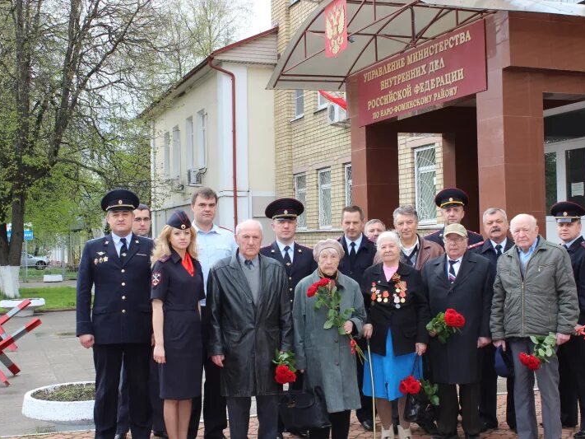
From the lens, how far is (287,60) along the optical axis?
35.6ft

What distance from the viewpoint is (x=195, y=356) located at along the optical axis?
536 centimetres

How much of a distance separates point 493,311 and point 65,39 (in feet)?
56.0

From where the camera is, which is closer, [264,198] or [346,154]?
[346,154]

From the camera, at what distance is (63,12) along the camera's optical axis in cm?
2039

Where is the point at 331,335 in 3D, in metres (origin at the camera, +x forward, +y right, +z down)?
(5.52, 0.28, 0.83)

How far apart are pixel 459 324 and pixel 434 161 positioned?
905 cm

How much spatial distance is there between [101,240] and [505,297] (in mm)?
3014

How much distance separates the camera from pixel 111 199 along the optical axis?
571 centimetres

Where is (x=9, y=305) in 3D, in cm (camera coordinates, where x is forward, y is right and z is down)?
(1192, -435, 132)

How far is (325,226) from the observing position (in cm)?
1956

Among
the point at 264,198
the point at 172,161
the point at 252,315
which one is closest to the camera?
the point at 252,315

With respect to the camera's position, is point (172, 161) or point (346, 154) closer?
point (346, 154)

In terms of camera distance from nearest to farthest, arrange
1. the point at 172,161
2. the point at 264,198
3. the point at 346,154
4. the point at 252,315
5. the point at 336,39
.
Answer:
the point at 252,315
the point at 336,39
the point at 346,154
the point at 264,198
the point at 172,161

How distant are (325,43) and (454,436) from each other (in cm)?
586

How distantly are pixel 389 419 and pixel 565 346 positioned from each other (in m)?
1.56

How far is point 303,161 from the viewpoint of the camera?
20.7m

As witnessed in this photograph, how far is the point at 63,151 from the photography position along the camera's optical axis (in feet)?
70.1

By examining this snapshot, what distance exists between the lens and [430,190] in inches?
570

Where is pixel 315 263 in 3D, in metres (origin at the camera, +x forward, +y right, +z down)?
(6.39, 0.19, 0.37)

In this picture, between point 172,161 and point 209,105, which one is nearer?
point 209,105

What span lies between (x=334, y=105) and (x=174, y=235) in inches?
445

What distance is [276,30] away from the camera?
861 inches
